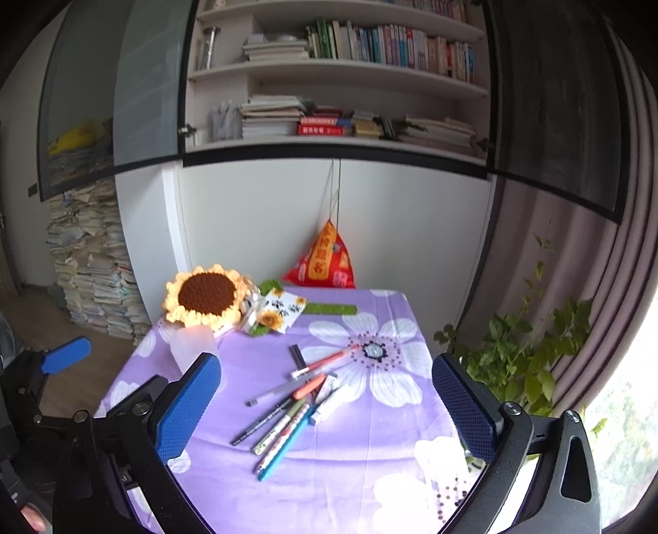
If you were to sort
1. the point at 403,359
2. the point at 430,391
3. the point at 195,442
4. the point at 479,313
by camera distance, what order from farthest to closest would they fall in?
the point at 479,313 > the point at 403,359 > the point at 430,391 > the point at 195,442

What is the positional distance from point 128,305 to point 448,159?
1.472 m

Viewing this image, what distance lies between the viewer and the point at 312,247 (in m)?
0.729

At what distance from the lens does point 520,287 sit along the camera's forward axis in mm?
646

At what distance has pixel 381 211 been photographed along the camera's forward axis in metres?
0.748

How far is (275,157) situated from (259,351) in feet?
1.822

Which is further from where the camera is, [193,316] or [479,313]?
[479,313]

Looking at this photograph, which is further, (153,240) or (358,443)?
(153,240)

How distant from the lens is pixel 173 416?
6.5cm

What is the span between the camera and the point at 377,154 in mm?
682

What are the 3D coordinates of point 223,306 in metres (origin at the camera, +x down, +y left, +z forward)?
(0.052, 0.210, 0.488)

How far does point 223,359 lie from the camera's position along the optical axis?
1.372ft

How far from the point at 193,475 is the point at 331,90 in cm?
119.4

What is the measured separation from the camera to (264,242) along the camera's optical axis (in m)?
0.796

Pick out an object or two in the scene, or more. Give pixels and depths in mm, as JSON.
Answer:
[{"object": "cup", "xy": [193, 345], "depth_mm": 322}]

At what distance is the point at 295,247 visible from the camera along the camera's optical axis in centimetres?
80.5

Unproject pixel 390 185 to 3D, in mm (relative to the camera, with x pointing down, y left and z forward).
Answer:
(-286, -191, 710)

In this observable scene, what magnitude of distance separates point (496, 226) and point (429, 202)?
310 mm
